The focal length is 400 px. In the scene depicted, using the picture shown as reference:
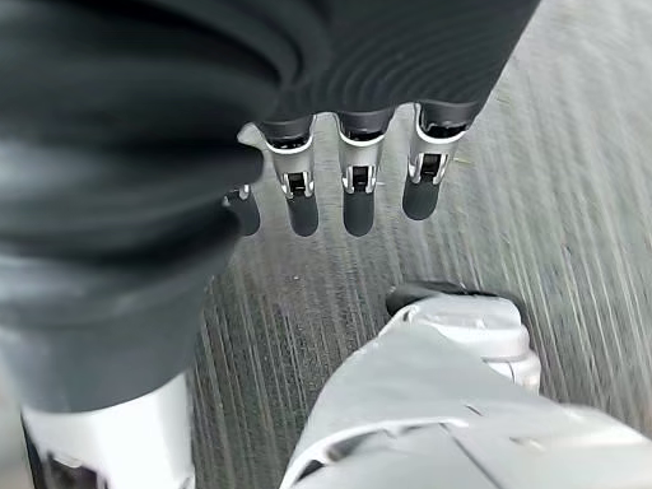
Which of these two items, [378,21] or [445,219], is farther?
[445,219]

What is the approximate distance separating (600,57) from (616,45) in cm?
2.8

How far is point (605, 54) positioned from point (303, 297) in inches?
22.38

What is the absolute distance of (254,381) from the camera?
66.3cm

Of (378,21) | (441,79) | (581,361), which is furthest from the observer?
(581,361)

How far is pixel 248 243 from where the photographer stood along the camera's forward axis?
0.677 m

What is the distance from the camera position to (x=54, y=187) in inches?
1.95

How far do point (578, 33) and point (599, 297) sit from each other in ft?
1.255

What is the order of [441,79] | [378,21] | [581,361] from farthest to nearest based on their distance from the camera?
[581,361] → [441,79] → [378,21]

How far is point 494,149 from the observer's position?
61.2cm

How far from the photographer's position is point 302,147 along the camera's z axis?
150mm

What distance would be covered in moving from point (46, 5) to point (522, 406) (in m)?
0.131

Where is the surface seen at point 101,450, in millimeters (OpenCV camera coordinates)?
(-39, 35, 67)

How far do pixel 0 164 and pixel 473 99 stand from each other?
0.098m

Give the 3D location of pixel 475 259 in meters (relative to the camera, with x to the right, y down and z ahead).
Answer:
(0.227, 0.023, 0.608)

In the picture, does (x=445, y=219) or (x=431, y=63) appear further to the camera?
(x=445, y=219)

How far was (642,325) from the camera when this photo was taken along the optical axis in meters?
0.563

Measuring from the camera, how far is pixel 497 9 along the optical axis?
7.2 centimetres

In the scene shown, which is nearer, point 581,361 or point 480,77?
point 480,77

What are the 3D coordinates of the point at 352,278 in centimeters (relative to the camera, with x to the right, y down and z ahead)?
(4.2, 5.5, 64.1)

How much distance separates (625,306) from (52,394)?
2.279 feet

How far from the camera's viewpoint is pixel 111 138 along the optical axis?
0.170 ft

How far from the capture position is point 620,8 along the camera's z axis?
0.595 meters
